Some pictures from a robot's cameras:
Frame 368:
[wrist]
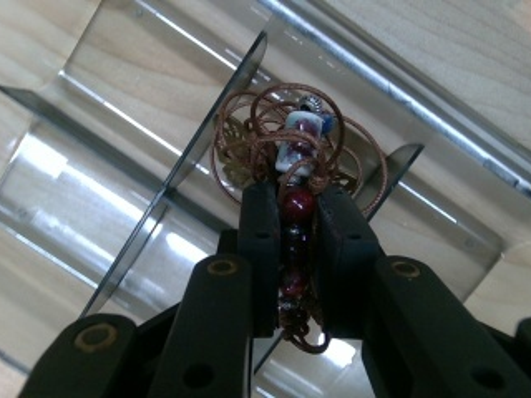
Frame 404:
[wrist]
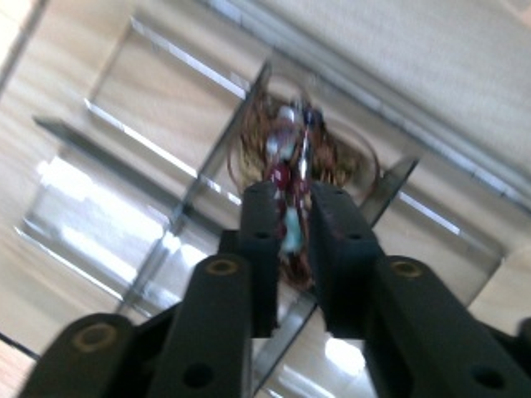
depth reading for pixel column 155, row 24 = 142 mm.
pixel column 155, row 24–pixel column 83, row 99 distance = 42 mm.
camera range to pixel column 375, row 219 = 145 mm.
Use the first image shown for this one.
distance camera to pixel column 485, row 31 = 128 mm.
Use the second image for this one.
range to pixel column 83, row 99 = 148 mm.
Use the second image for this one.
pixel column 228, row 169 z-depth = 147 mm.
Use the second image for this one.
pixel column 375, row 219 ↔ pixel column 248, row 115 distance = 66 mm.
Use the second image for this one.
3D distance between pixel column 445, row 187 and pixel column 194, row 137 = 103 mm.
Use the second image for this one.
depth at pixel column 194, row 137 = 147 mm.
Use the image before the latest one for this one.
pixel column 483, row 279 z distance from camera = 143 mm.
